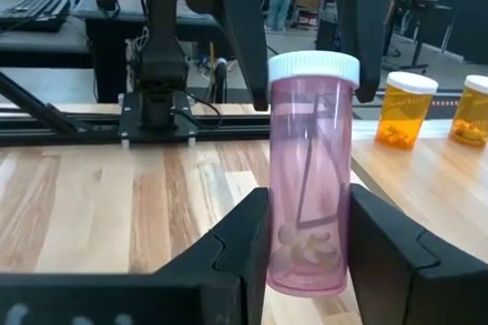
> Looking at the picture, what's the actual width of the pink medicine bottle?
0.023 meters
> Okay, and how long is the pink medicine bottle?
0.069 meters
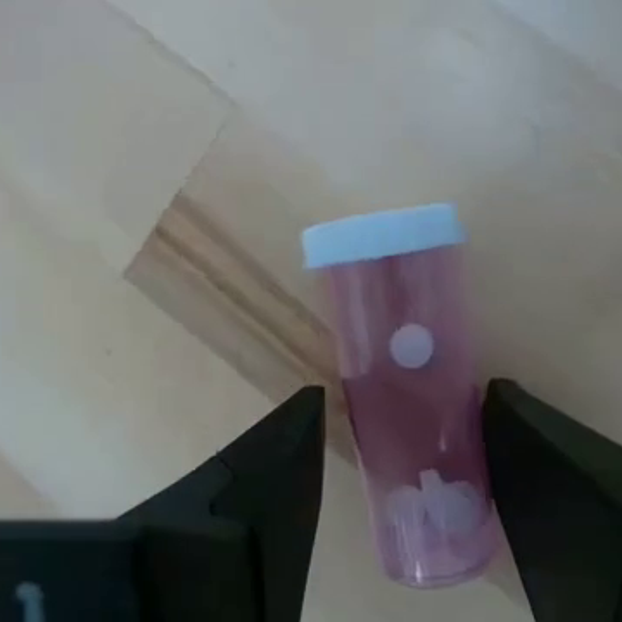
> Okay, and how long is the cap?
0.026 meters
